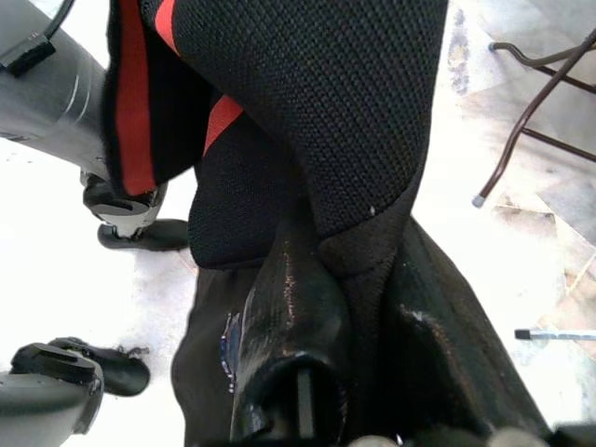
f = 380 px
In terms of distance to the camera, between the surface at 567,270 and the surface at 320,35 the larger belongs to the surface at 567,270.
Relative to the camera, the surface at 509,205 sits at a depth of 101.5 cm.
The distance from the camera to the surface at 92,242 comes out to 75.1 cm.
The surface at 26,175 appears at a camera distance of 77.0 cm.
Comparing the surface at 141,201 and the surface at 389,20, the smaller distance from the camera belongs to the surface at 389,20.
